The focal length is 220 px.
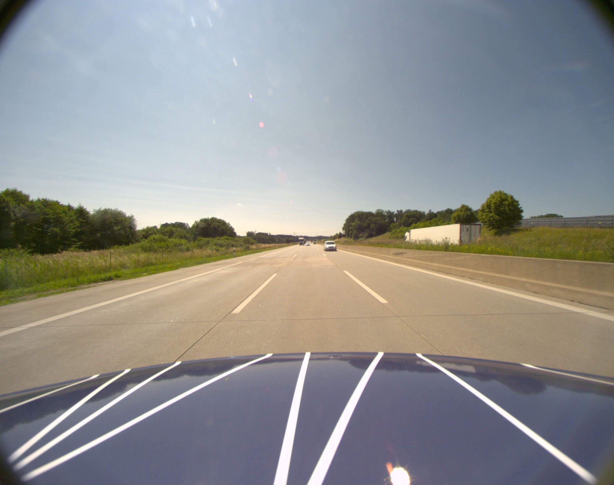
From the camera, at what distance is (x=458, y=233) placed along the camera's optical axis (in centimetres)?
2761

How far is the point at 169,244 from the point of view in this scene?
32.8 metres

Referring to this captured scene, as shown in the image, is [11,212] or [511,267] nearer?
[511,267]

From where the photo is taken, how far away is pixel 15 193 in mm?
46896

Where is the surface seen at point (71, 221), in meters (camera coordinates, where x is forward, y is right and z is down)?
(54.53, -59.85, -5.96)

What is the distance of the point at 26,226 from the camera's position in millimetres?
43635

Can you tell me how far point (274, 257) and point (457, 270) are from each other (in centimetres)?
1918

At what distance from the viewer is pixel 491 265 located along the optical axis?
7.23 m

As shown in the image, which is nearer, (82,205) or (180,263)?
(180,263)

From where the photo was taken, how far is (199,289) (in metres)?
8.05

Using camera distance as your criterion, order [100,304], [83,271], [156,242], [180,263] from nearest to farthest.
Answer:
1. [100,304]
2. [83,271]
3. [180,263]
4. [156,242]

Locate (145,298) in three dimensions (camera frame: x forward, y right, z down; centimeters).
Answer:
(711, -537, 175)

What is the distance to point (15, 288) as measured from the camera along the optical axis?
29.6ft

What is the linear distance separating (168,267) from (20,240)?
5608 centimetres

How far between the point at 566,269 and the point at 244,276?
11082 millimetres

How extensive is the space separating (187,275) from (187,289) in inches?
183

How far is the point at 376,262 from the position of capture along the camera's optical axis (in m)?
15.7

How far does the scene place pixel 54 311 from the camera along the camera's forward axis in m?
5.82

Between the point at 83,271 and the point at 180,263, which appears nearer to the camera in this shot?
the point at 83,271

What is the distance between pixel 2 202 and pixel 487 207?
3690 inches

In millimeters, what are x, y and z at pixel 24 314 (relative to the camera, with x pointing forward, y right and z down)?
(5709, -7518, 1835)

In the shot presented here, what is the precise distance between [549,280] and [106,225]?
85.4m

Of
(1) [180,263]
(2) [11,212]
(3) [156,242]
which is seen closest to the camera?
(1) [180,263]
